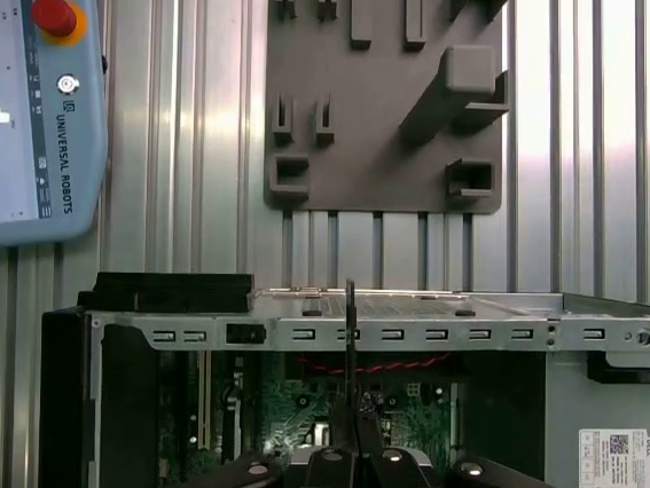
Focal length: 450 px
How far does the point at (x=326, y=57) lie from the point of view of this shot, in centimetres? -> ~39.3 centimetres
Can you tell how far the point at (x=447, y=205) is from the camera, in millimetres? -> ~394 millimetres
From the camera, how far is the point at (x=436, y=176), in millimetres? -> ~394 millimetres
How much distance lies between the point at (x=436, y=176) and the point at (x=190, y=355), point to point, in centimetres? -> ~25.7 centimetres
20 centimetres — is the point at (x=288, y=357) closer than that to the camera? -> no
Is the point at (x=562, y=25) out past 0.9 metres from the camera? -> no
